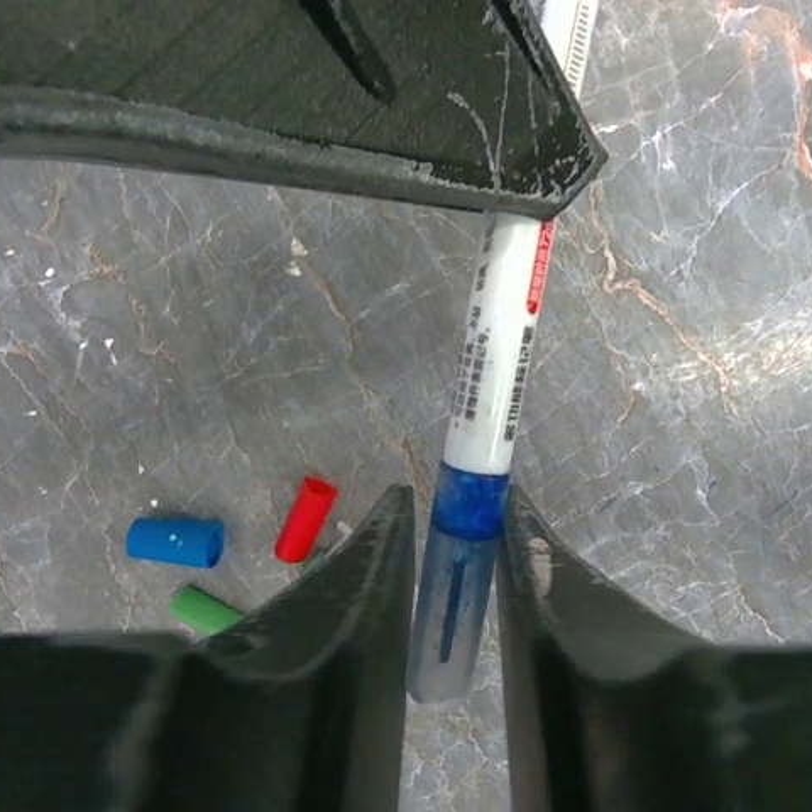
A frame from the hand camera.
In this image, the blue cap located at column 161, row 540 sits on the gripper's left.
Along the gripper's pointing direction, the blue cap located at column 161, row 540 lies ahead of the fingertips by 5 cm.
